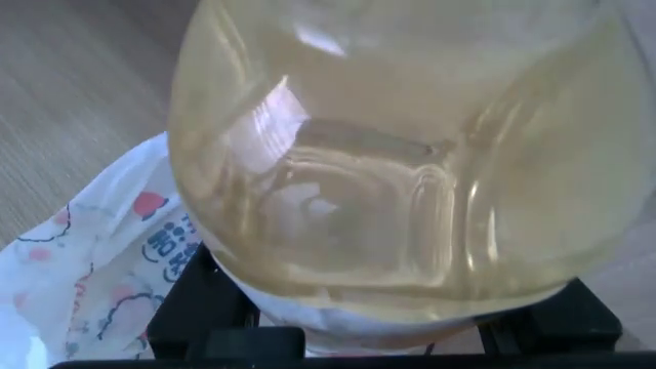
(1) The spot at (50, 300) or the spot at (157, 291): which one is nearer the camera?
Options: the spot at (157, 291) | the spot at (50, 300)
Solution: the spot at (50, 300)
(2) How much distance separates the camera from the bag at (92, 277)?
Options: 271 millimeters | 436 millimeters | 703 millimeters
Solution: 271 millimeters
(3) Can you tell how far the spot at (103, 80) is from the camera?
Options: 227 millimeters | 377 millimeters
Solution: 377 millimeters
